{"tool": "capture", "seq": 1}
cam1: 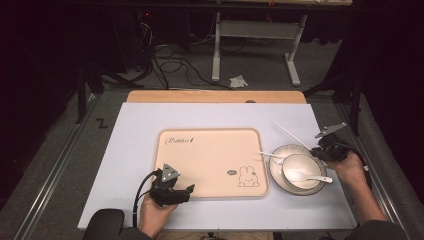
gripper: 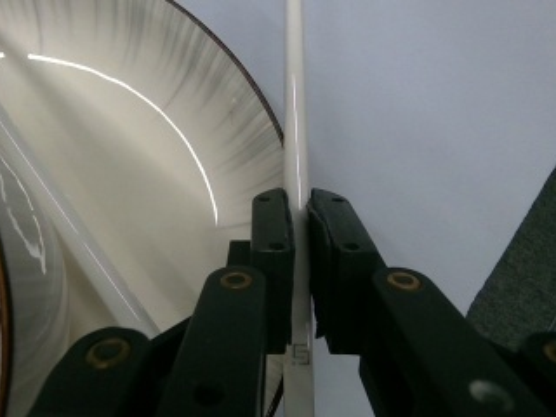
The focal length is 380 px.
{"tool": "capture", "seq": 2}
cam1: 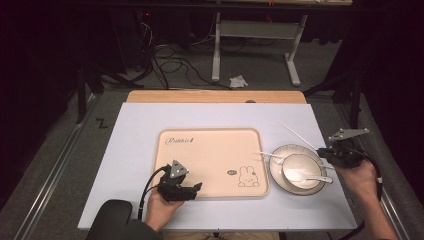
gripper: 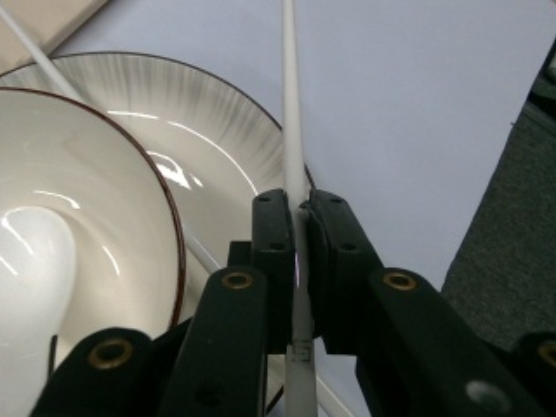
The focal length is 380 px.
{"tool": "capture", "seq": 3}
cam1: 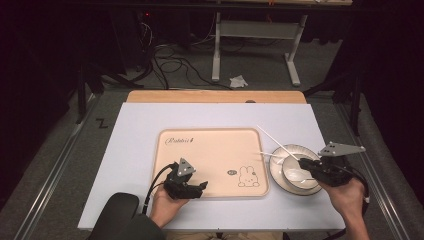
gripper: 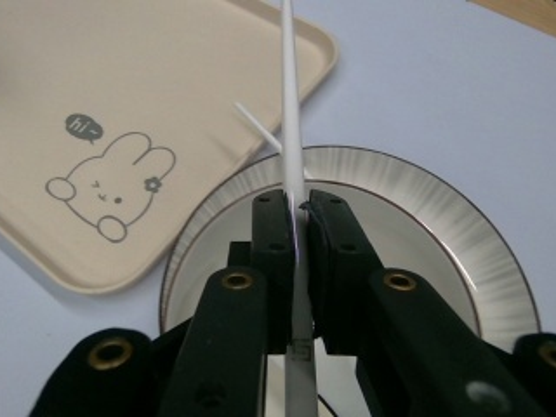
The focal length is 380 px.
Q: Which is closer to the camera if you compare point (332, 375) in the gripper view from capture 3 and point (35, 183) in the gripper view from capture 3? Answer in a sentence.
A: Weighing point (332, 375) in the gripper view from capture 3 against point (35, 183) in the gripper view from capture 3 for camera distance, the nearer is point (332, 375) in the gripper view from capture 3.
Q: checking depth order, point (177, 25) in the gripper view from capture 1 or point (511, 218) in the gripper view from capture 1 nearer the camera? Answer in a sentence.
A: Between point (177, 25) in the gripper view from capture 1 and point (511, 218) in the gripper view from capture 1, the one closer to the camera is point (177, 25) in the gripper view from capture 1.
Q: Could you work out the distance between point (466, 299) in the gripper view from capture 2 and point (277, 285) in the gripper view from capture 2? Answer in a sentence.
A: Measured point to point, point (466, 299) in the gripper view from capture 2 and point (277, 285) in the gripper view from capture 2 are 93.3 cm apart.
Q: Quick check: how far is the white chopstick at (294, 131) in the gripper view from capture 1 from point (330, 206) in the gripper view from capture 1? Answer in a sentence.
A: The vector from the white chopstick at (294, 131) in the gripper view from capture 1 to point (330, 206) in the gripper view from capture 1 has a length of 2.4 cm.
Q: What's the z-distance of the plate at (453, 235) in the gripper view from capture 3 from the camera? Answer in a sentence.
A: The range from the camera to the plate at (453, 235) in the gripper view from capture 3 is 21.8 cm.
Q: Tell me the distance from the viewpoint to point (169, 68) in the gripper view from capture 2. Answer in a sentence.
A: In camera coordinates, point (169, 68) in the gripper view from capture 2 has a depth of 17.8 cm.
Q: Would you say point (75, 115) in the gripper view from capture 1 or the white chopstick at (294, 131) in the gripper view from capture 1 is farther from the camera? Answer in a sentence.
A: As for point (75, 115) in the gripper view from capture 1 and the white chopstick at (294, 131) in the gripper view from capture 1, the farther away is point (75, 115) in the gripper view from capture 1.
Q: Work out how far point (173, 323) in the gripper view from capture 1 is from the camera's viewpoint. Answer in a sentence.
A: Along the camera's viewing axis, point (173, 323) in the gripper view from capture 1 is 12.0 cm out.
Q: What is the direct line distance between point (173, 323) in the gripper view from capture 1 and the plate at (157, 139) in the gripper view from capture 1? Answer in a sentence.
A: The actual distance between point (173, 323) in the gripper view from capture 1 and the plate at (157, 139) in the gripper view from capture 1 is close to 6.1 cm.
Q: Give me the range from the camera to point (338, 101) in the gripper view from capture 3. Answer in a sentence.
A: Judging by eye, point (338, 101) in the gripper view from capture 3 is 28.6 cm from the camera.
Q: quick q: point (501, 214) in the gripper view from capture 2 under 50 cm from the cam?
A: no
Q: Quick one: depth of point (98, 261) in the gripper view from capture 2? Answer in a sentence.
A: The range from the camera to point (98, 261) in the gripper view from capture 2 is 16.4 cm.
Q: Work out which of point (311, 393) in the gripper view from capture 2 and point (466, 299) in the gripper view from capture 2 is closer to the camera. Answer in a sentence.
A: Between point (311, 393) in the gripper view from capture 2 and point (466, 299) in the gripper view from capture 2, the one closer to the camera is point (311, 393) in the gripper view from capture 2.
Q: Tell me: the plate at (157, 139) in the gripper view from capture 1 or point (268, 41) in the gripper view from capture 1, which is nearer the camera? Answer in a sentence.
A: Measured from the camera, the closer of the plate at (157, 139) in the gripper view from capture 1 and point (268, 41) in the gripper view from capture 1 is the plate at (157, 139) in the gripper view from capture 1.
